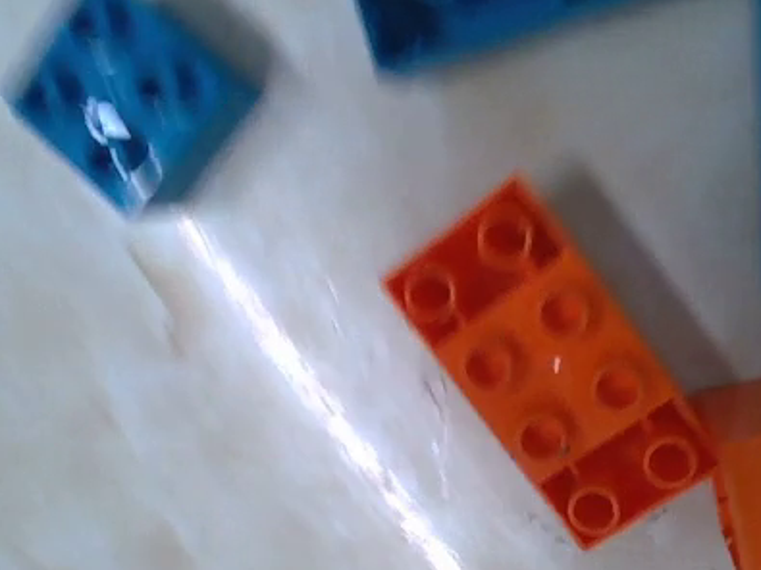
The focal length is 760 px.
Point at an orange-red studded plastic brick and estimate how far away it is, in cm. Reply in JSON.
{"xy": [501, 297], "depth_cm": 13.4}
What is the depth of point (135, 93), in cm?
13.5
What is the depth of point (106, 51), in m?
0.134
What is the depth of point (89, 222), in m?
0.163
